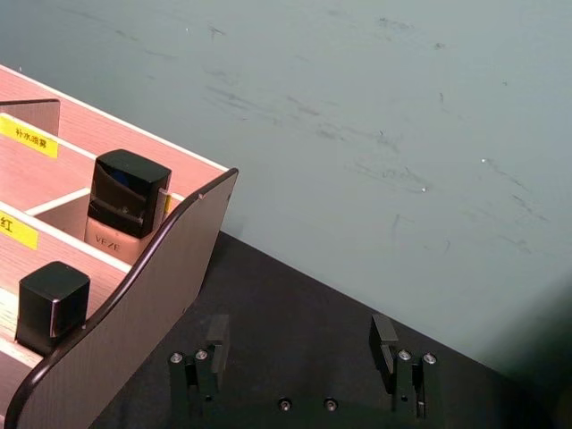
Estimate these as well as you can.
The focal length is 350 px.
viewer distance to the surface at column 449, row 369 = 38 centimetres
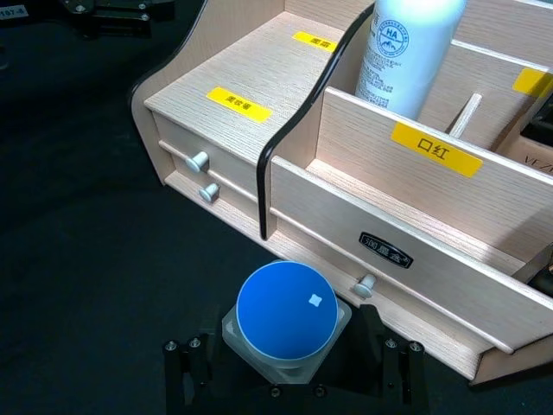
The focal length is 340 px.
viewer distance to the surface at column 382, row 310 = 23 centimetres
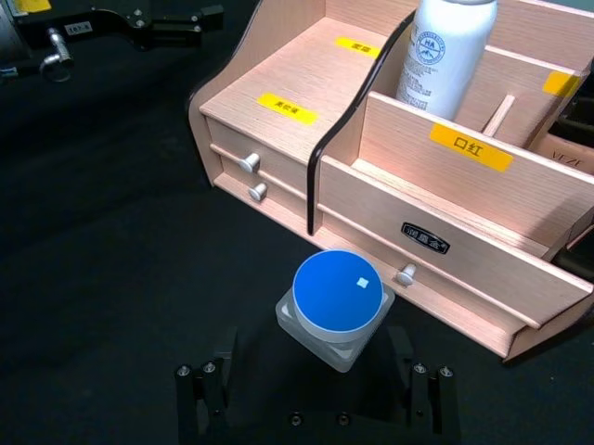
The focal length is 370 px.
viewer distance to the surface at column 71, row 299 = 28 centimetres
